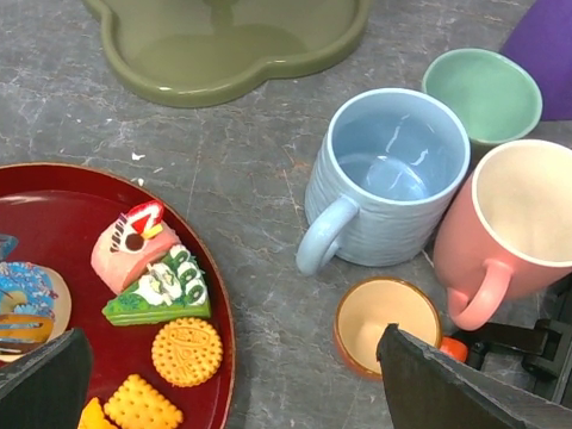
Q: If a tool sits on the right side of the blue donut in the camera's view and pushes it sideways, will the blue donut move away from the gripper?
A: no
B: yes
A: B
Q: After rotating the image 360 degrees, does the blue mug appear to the left of the blue donut?
A: yes
B: no
A: B
Q: In pixel coordinates where y counts downward from the top row, which of the blue donut or the blue mug has the smaller y value?
A: the blue donut
B: the blue mug
A: B
Q: If you swept your gaze across the photo from one side edge to the other, which edge, right or left, should you start from to reach the blue mug as early as possible?
A: left
B: right
A: B
